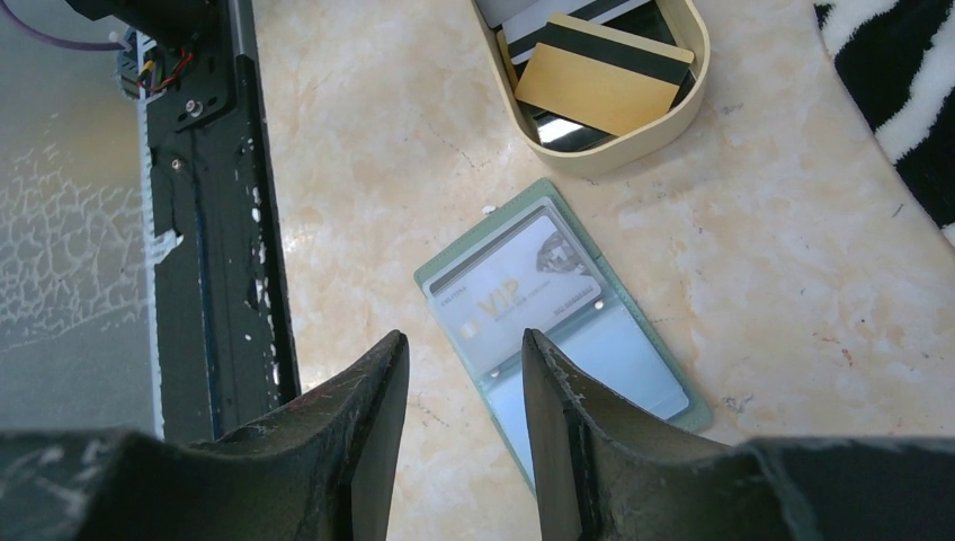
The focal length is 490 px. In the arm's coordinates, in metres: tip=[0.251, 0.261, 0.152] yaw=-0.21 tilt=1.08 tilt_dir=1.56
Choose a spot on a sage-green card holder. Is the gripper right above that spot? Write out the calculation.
Sage-green card holder: at (521, 275)
Where the gripper would land: (554, 349)
Error right in the image ≈ -0.015 m
Error up in the image ≈ 0.041 m
Image right, in the arm's axes = (cos(yaw), sin(yaw)) = (cos(-0.21), sin(-0.21)) = (0.978, -0.208)
Image up, in the arm's axes = (-sin(yaw), cos(yaw)) = (0.208, 0.978)
Move = error right · image right + error up · image up = -0.015 · (0.978, -0.208) + 0.041 · (0.208, 0.978) = (-0.006, 0.043) m
New position = tip + move = (0.251, 0.261) + (-0.006, 0.043) = (0.245, 0.304) m
Distance to move = √((-0.006)² + 0.043²) = 0.043 m
Lined up (within 0.02 m)? 0.043 ≥ 0.02, so no
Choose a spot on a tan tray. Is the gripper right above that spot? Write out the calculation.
Tan tray: at (598, 160)
Where the gripper would land: (554, 349)
Error right in the image ≈ 0.032 m
Error up in the image ≈ 0.095 m
Image right, in the arm's axes = (cos(yaw), sin(yaw)) = (cos(-0.21), sin(-0.21)) = (0.978, -0.208)
Image up, in the arm's axes = (-sin(yaw), cos(yaw)) = (0.208, 0.978)
Move = error right · image right + error up · image up = 0.032 · (0.978, -0.208) + 0.095 · (0.208, 0.978) = (0.051, 0.086) m
New position = tip + move = (0.251, 0.261) + (0.051, 0.086) = (0.302, 0.347) m
Distance to move = √(0.051² + 0.086²) = 0.100 m
Lined up (within 0.02 m)? 0.100 ≥ 0.02, so no
